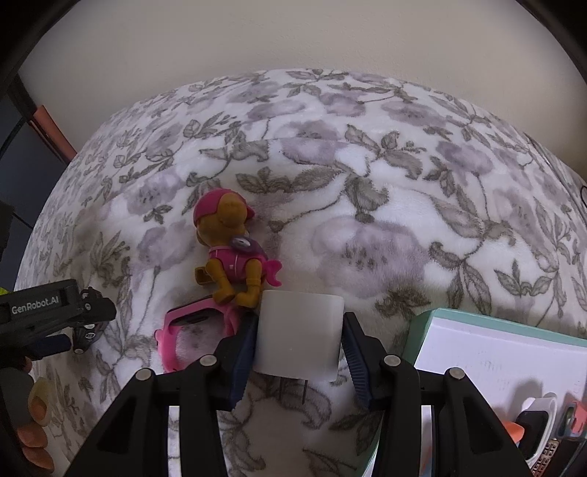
<question>If the image were rotated 180 degrees in its own plane, which side of the pink watch would the white block at (300, 327) be on, right or left?
A: right
B: left</question>
<answer>B</answer>
<question>For an arm entering from the right edge of the camera's view, which of the pink watch or the white block at (300, 327) is first in line?
A: the pink watch
B: the white block</question>
<answer>B</answer>
